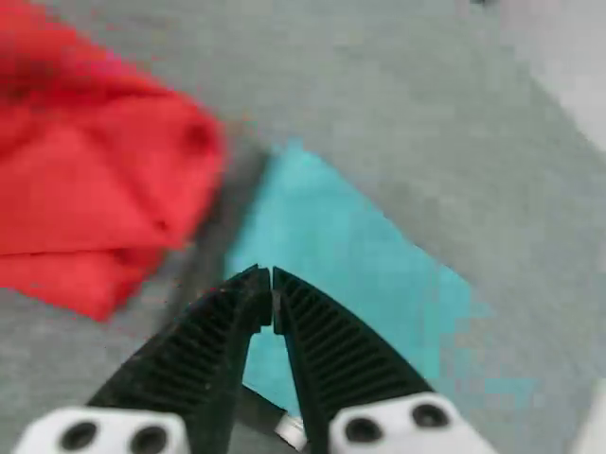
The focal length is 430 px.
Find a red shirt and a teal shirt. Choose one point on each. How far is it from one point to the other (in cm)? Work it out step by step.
Red shirt: at (90, 189), depth ≈ 22.3 cm
Teal shirt: at (350, 285), depth ≈ 27.6 cm
Gap in the image plane ≈ 15.2 cm
Depth gap = 27.6 − 22.3 = 5.3 cm
Total distance = √(gap in the image plane² + depth gap²) = √(15.2² + 5.3²) = 16.1 cm
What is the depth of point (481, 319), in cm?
36.8
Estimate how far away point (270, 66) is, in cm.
28.5
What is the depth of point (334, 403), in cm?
8.4
